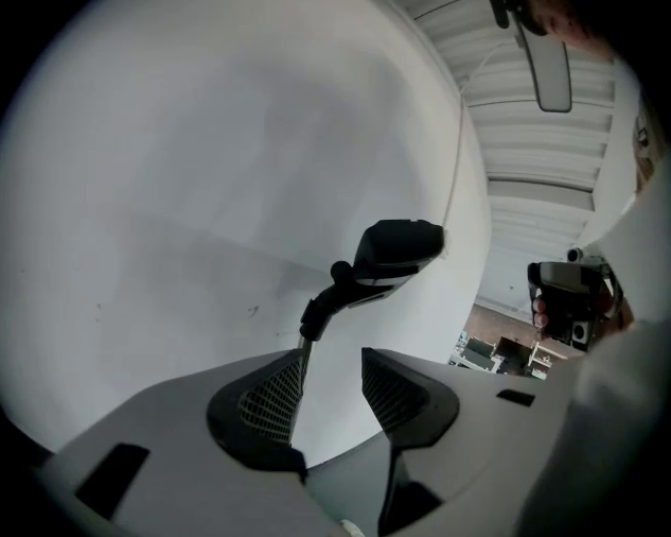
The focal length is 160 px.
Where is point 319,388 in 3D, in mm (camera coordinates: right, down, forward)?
(-42, 323, 368)

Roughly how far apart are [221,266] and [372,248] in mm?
203

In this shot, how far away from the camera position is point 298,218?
0.247 meters

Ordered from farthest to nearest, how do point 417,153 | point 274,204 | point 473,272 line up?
point 473,272 → point 417,153 → point 274,204

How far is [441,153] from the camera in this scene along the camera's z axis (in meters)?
0.478

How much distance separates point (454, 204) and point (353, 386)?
0.855m

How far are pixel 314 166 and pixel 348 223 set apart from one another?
12.1 centimetres

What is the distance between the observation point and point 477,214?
3.151 feet

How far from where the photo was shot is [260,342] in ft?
0.833

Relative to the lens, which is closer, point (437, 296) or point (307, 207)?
point (307, 207)

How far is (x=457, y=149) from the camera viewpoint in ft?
1.875

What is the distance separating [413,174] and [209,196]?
1.587 ft

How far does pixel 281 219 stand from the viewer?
9.13 inches

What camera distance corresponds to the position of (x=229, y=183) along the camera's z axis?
178 millimetres

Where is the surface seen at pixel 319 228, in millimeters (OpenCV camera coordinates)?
(-28, -69, 273)

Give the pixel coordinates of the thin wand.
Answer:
(304, 346)

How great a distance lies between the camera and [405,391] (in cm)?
6.1

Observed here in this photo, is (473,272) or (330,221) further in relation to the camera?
(473,272)
